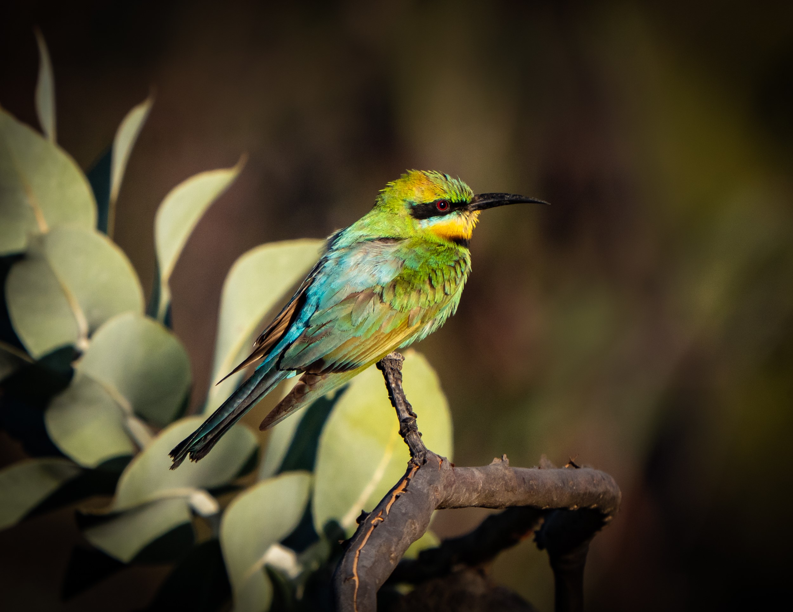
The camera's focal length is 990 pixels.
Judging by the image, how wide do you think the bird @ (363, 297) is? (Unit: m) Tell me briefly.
Somewhere near 0.054 m.

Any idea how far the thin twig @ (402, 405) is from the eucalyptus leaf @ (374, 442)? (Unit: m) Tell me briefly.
0.037 m or so.

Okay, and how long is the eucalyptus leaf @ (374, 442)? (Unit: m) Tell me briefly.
Around 0.084 m long.

